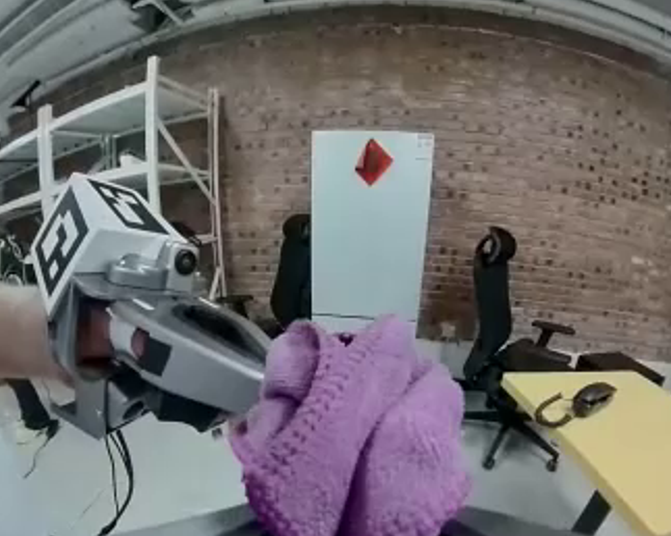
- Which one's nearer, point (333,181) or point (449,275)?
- point (333,181)
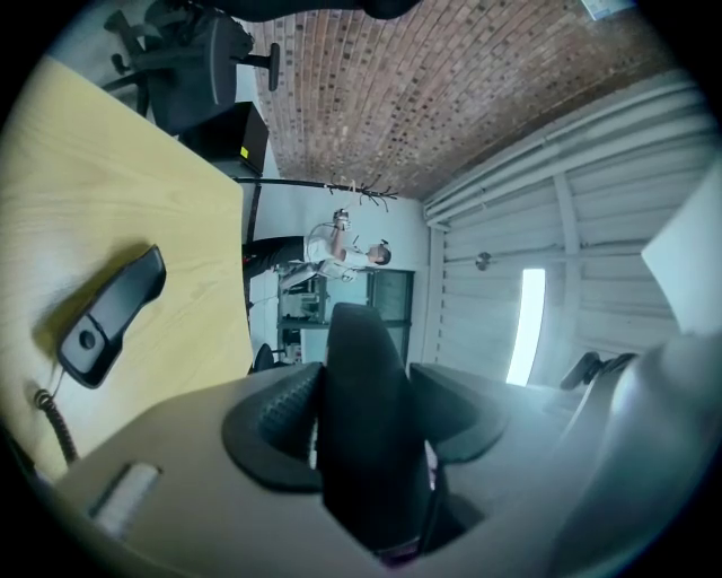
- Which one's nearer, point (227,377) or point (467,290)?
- point (227,377)
